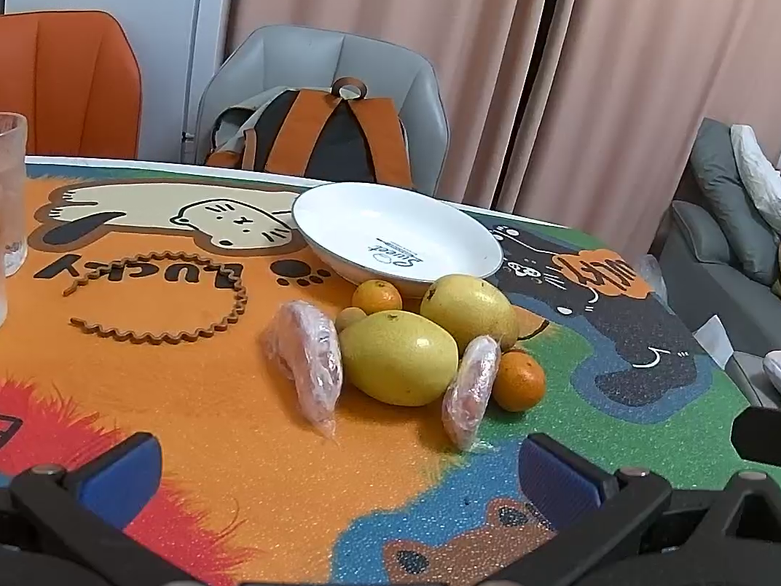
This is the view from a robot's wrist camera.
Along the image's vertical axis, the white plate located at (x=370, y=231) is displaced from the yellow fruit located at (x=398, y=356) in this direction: up.
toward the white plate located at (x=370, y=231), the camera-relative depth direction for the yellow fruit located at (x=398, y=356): farther
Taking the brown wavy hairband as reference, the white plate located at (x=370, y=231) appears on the right side in the photo.
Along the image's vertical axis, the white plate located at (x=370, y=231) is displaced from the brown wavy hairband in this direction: up.
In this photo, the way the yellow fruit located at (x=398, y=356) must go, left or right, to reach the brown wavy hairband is left.
